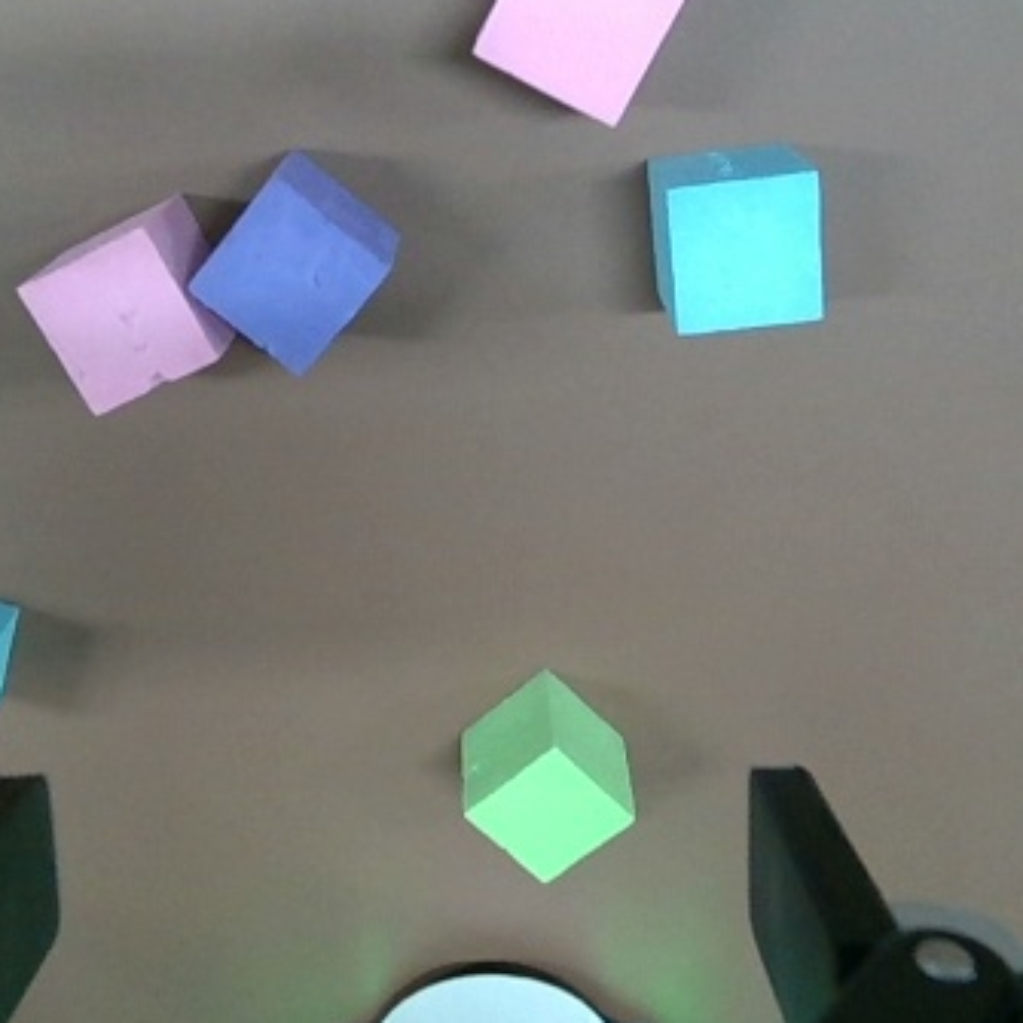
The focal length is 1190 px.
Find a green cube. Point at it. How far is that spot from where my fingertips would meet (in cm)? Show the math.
Where the fingertips would meet: at (405, 785), depth ≈ 16.4 cm
Green cube: at (548, 774), depth ≈ 55.3 cm
Forward = object depth - fingertip depth = 55.3 - 16.4 = 38.9 cm
Right of the fingertips ≈ 4.1 cm
Down from the fingertips ≈ 13.7 cm
Straight-line distance = √(forward² + right² + down²) = √(38.9² + 4.1² + 13.7²) = 41.4 cm
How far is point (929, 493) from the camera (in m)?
0.561
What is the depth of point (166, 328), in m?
0.472
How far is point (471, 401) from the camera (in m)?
0.546
